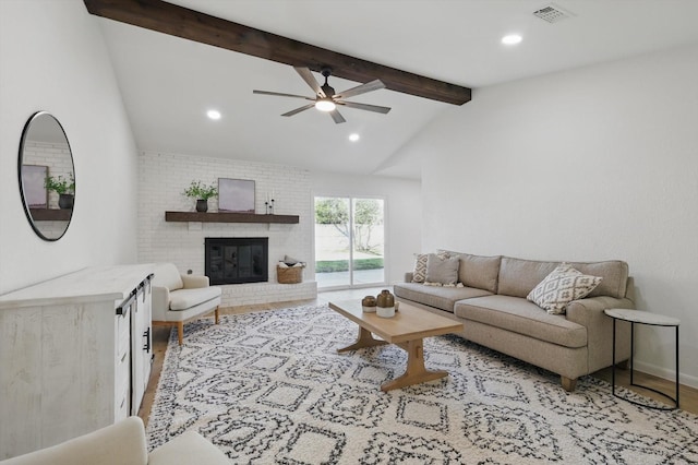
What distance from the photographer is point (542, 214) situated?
3.71m

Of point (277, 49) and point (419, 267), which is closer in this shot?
point (277, 49)

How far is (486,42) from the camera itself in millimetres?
3004

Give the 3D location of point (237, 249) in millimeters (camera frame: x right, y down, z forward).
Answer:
(-1867, 282, 5648)

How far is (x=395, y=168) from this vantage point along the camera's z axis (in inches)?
255

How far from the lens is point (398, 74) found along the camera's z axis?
375cm

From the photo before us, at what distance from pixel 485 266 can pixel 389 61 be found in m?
2.53

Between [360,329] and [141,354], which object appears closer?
[141,354]

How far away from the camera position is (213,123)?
4637 millimetres

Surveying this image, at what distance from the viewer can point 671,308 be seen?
2736 millimetres

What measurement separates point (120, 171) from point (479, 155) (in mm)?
4304

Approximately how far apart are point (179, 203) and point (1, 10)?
414 cm

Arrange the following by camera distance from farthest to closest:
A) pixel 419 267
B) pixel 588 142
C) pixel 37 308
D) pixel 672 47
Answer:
pixel 419 267 > pixel 588 142 > pixel 672 47 > pixel 37 308

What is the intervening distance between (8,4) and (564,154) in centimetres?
422

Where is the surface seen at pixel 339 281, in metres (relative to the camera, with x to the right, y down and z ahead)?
(-0.19, 0.97, 6.77)

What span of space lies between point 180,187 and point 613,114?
556cm

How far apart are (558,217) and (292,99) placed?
11.1ft

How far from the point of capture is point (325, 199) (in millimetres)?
6629

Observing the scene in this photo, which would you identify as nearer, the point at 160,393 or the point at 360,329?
the point at 160,393

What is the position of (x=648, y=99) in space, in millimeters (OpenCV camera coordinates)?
(2552, -1130, 2883)

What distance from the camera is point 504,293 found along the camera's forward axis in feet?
12.1

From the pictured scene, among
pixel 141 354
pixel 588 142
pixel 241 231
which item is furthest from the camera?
pixel 241 231

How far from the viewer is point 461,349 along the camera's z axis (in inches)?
131
